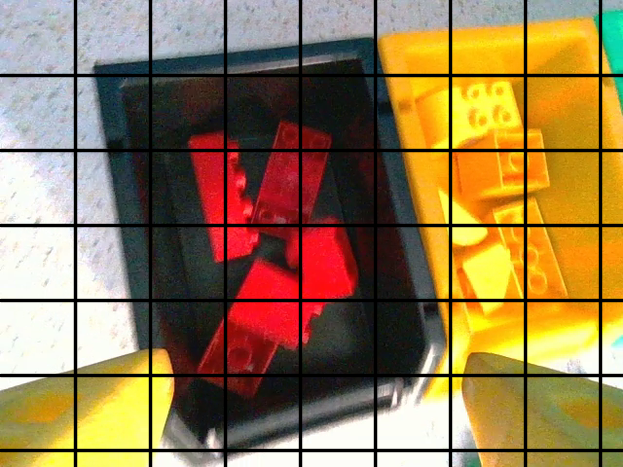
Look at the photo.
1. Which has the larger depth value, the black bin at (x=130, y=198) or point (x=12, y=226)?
Point (x=12, y=226).
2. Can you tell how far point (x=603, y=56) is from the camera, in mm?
190 millimetres.
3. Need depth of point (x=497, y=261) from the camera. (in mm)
214 millimetres.
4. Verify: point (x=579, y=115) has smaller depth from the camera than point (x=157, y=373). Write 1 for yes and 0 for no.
0
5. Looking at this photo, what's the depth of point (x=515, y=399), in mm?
70 millimetres.
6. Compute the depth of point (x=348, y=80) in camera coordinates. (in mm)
183 millimetres.
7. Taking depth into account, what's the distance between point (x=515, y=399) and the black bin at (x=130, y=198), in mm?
137 millimetres.
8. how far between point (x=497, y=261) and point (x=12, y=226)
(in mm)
271 millimetres.
